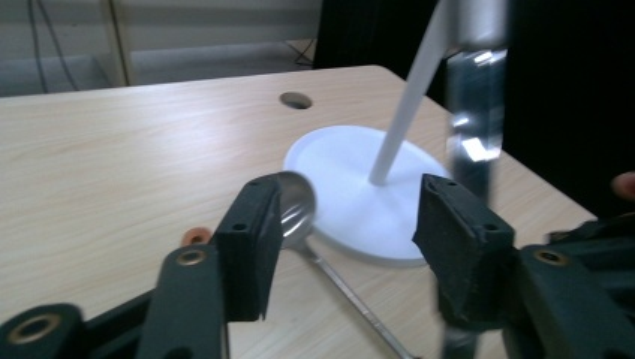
Depth check: which is nearer the camera, the spot at <439, 26> or the spot at <267, 199>? Answer: The spot at <267, 199>, by the look of it.
Work out how far the spoon at pixel <297, 207> is from the camera's viewpoint. Answer: About 28.3 cm.
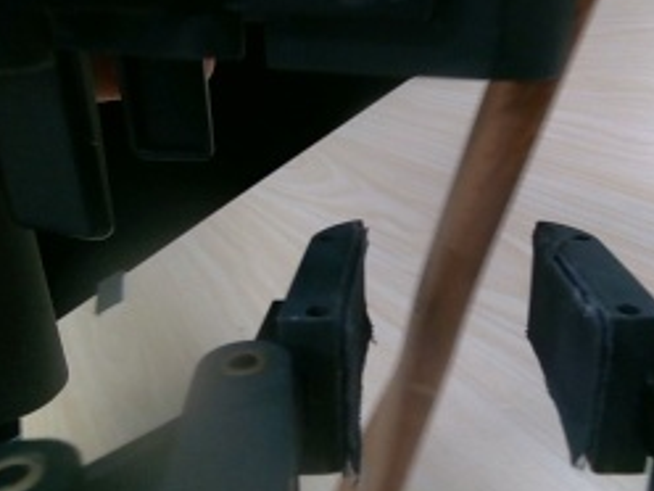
Depth check: which is nearer the camera, the spot at <301, 204> or the spot at <636, 267>? Answer: The spot at <636, 267>, by the look of it.
Work out how far the spot at <96, 392> is from the camera's viewpoint. Answer: About 34.8 cm.
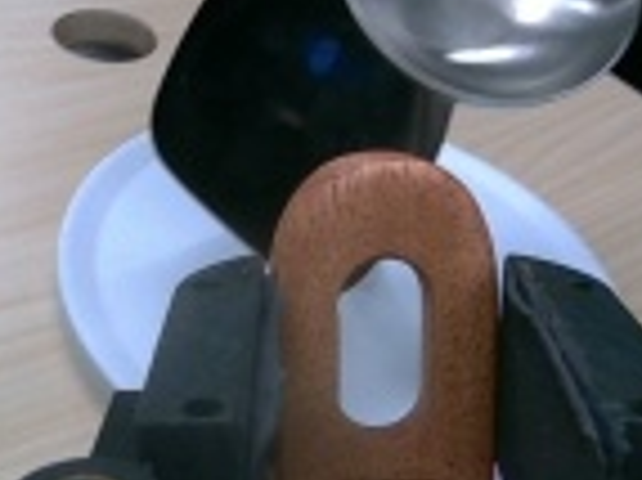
Depth check: which is nearer the camera, the spot at <109, 289> or the spot at <114, 24>? Answer: The spot at <109, 289>, by the look of it.
Work out how far the spot at <307, 388> is from the camera's viewpoint. Answer: About 9.0 cm.
